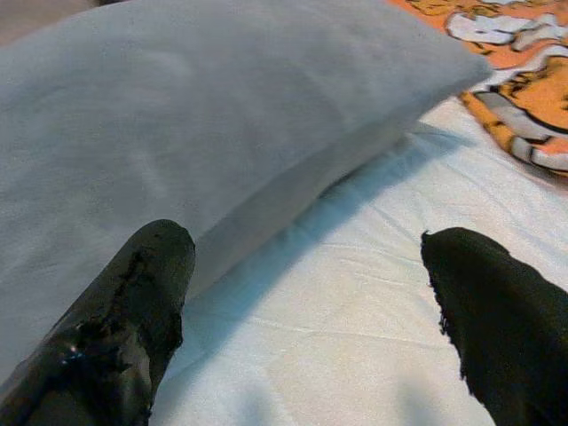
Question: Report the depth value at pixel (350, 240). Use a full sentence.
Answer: The camera sees pixel (350, 240) at a depth of 271 mm.

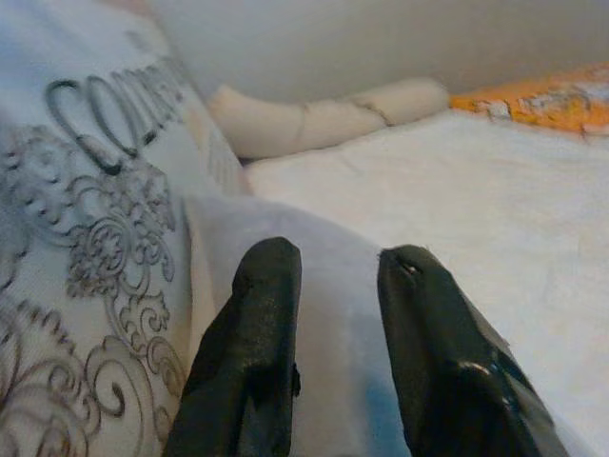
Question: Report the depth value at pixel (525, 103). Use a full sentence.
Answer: The camera sees pixel (525, 103) at a depth of 1038 mm.

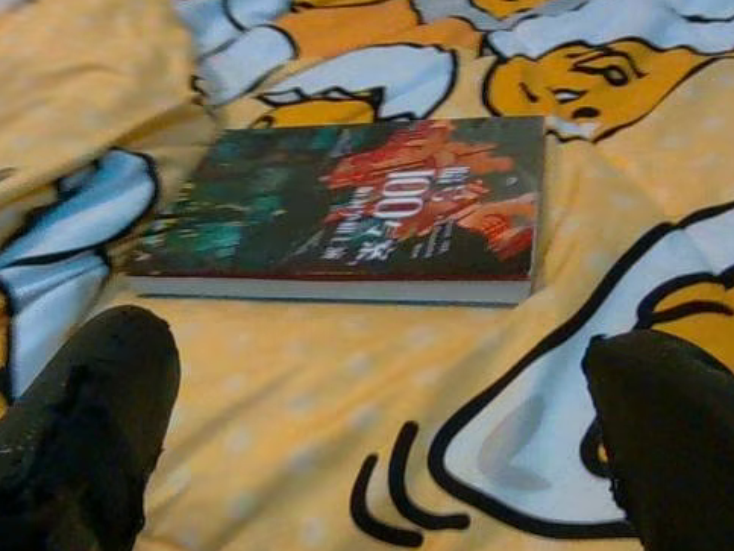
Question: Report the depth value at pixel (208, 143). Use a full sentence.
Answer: The camera sees pixel (208, 143) at a depth of 390 mm.

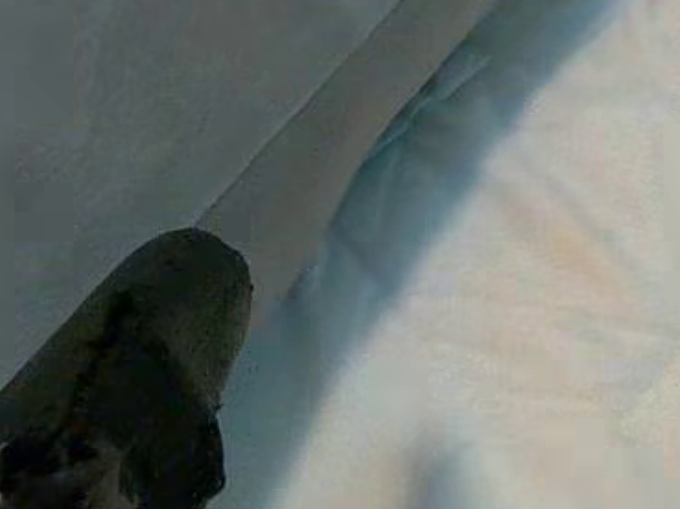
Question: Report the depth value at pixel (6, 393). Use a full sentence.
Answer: The camera sees pixel (6, 393) at a depth of 72 mm.

